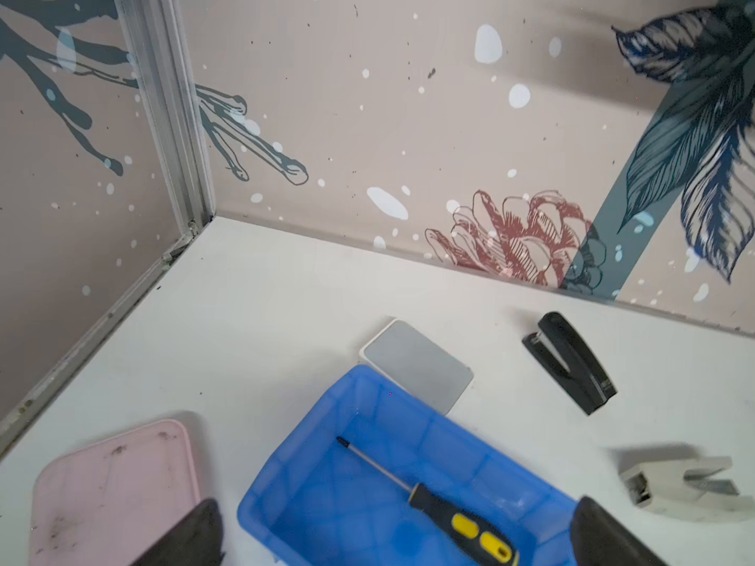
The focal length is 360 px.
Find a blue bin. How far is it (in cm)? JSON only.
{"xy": [324, 510], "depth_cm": 26.8}
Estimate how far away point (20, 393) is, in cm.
33.2
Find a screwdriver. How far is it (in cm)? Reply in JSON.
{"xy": [472, 532], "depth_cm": 24.7}
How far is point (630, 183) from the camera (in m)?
0.447
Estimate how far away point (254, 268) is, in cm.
43.5
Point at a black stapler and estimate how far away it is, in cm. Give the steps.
Position in the image: (556, 345)
Opposite edges: (554, 378), (588, 347)
Span in pixels = √((588 − 554)² + (378 − 347)²) = 46 px
True span ≈ 4.8 cm
Distance = focal length × true span ÷ span in pixels = 360 × 4.8 ÷ 46 = 37.6 cm
